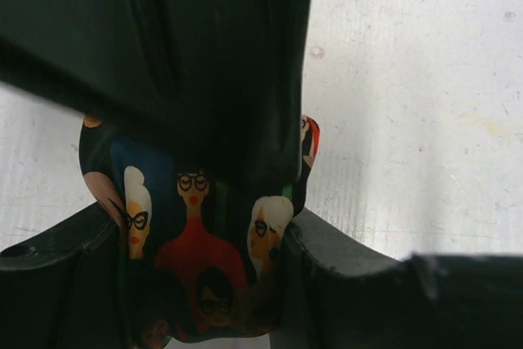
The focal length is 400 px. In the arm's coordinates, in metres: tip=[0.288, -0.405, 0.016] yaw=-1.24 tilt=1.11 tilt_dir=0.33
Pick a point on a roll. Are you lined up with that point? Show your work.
Roll: pixel (202, 243)
Where the gripper would land if it went straight down: (208, 178)
Error right in the image ≈ 0.001 m
Error up in the image ≈ -0.021 m
Image right, in the arm's axes = (cos(yaw), sin(yaw)) = (cos(-1.24), sin(-1.24)) = (0.325, -0.946)
Image up, in the arm's axes = (-sin(yaw), cos(yaw)) = (0.946, 0.325)
Move = error right * image right + error up * image up = 0.001 * (0.325, -0.946) + (-0.021) * (0.946, 0.325) = (-0.020, -0.008) m
Goal = tip + move = (0.288, -0.405) + (-0.020, -0.008) = (0.268, -0.413) m
Distance to move = sqrt((-0.020)^2 + (-0.008)^2) = 0.022 m
Lined up (within 0.02 m)? 0.022 >= 0.02, so no
